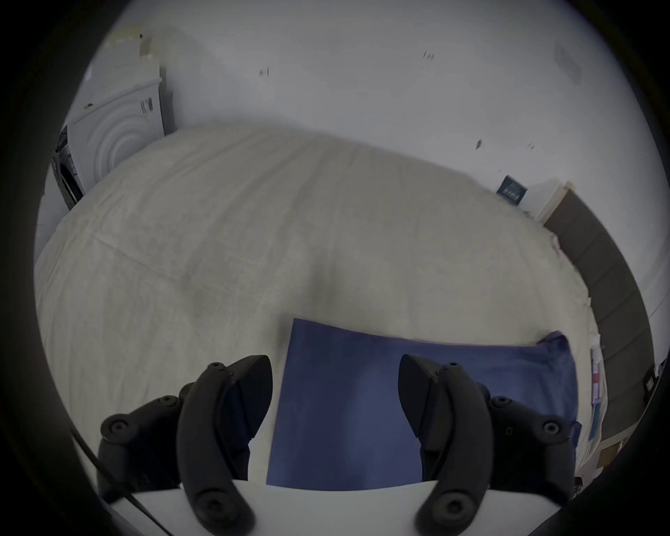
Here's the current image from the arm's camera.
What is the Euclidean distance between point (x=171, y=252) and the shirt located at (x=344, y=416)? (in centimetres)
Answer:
30.5 centimetres
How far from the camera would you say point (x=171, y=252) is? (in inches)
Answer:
8.8 inches
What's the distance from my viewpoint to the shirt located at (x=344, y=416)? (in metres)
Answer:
0.154 metres
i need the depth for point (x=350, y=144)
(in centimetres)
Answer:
61.6 centimetres
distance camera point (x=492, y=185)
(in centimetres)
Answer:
71.6 centimetres
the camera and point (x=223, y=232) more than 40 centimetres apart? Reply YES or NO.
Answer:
NO
